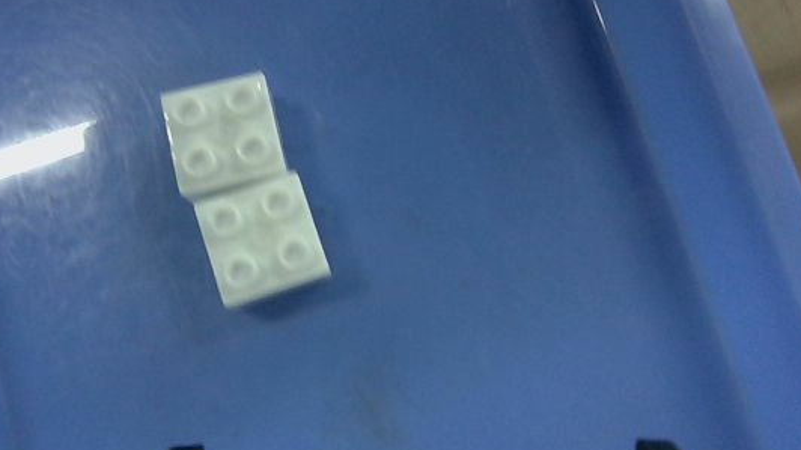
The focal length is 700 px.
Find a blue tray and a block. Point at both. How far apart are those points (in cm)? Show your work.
Blue tray: pixel (577, 253), depth ~ 22.5 cm
Block: pixel (259, 231), depth ~ 20.7 cm
Difference across the image ~ 10.0 cm
Depth difference = 22.5 - 20.7 = 1.8 cm
Straight-line distance = sqrt(difference across the image**2 + depth difference**2) = sqrt(10.0**2 + 1.8**2) = 10.2 cm
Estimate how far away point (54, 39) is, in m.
0.236
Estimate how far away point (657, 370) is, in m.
0.218
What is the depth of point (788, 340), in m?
0.198
